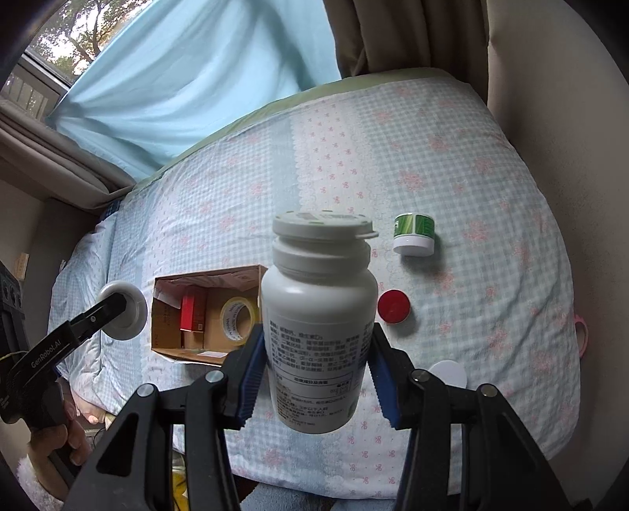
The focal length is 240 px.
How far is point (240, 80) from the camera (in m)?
0.69
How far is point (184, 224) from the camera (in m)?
0.64
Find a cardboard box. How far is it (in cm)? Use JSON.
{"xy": [169, 286], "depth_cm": 51.8}
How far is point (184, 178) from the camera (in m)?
0.71
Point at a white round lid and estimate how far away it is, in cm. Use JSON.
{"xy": [326, 226], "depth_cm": 7.4}
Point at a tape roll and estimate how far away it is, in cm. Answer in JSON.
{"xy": [230, 311], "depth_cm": 47.7}
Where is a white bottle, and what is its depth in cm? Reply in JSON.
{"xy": [319, 290], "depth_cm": 7.7}
